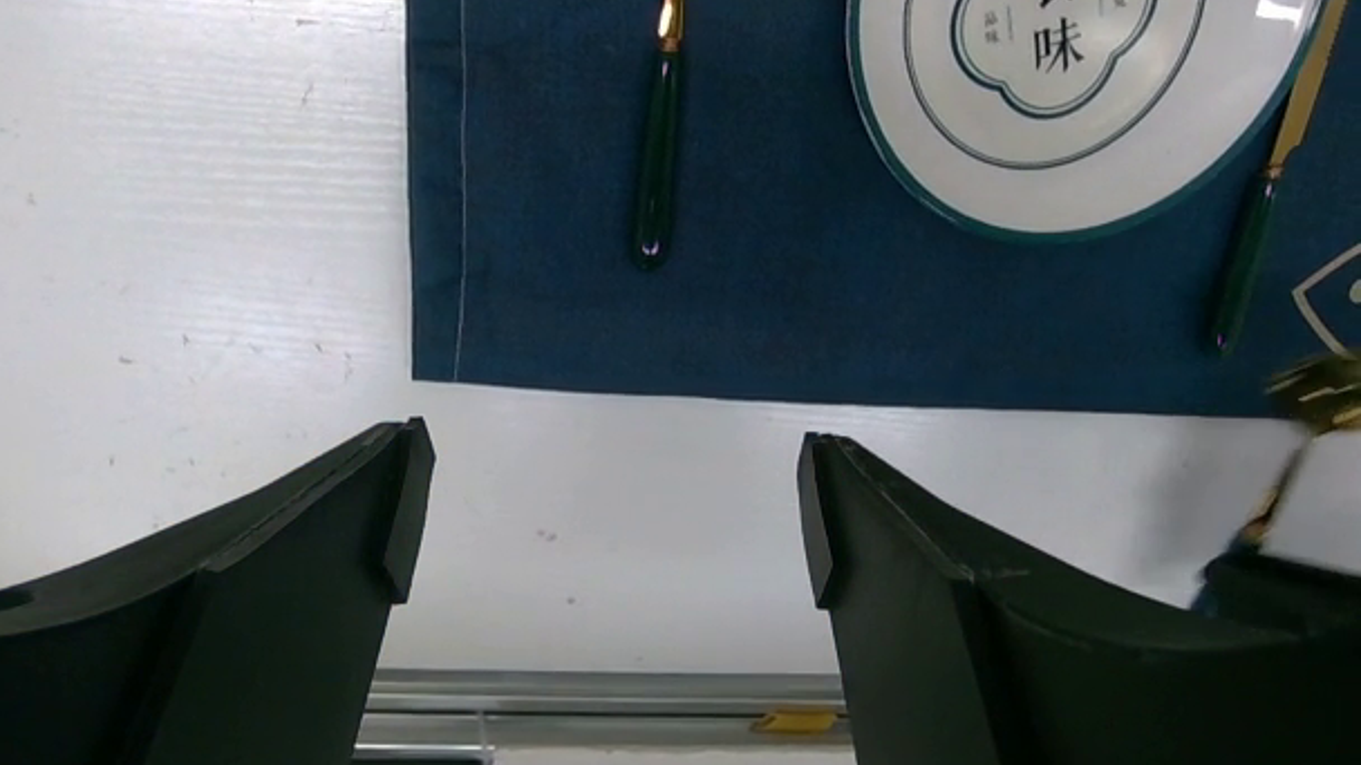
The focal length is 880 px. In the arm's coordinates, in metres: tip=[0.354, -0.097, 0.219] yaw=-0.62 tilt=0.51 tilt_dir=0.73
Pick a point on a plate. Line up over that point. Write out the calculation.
Plate: pixel (1059, 7)
Where the gripper would land: (567, 193)
Error right in the image ~ 0.185 m
Error up in the image ~ 0.068 m
Image right, in the arm's axes = (cos(yaw), sin(yaw)) = (cos(-0.62), sin(-0.62)) = (0.814, -0.581)
Image up, in the arm's axes = (-sin(yaw), cos(yaw)) = (0.581, 0.814)
Move = error right * image right + error up * image up = 0.185 * (0.814, -0.581) + 0.068 * (0.581, 0.814) = (0.190, -0.052) m
New position = tip + move = (0.354, -0.097) + (0.190, -0.052) = (0.544, -0.149) m
Length of the move = sqrt(0.190**2 + (-0.052)**2) = 0.197 m
Lined up before moving (within 0.02 m)? 0.197 >= 0.02, so no
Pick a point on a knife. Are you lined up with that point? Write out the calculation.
Knife: pixel (1270, 175)
Where the gripper would land: (567, 193)
Error right in the image ~ 0.290 m
Error up in the image ~ 0.004 m
Image right, in the arm's axes = (cos(yaw), sin(yaw)) = (cos(-0.62), sin(-0.62)) = (0.814, -0.581)
Image up, in the arm's axes = (-sin(yaw), cos(yaw)) = (0.581, 0.814)
Move = error right * image right + error up * image up = 0.290 * (0.814, -0.581) + 0.004 * (0.581, 0.814) = (0.238, -0.165) m
New position = tip + move = (0.354, -0.097) + (0.238, -0.165) = (0.592, -0.262) m
Length of the move = sqrt(0.238**2 + (-0.165)**2) = 0.290 m
Lined up (within 0.02 m)? 0.290 >= 0.02, so no
